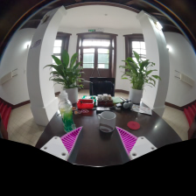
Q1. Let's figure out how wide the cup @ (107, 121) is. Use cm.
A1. 7.8cm.

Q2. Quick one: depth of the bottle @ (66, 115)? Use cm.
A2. 32.3cm.

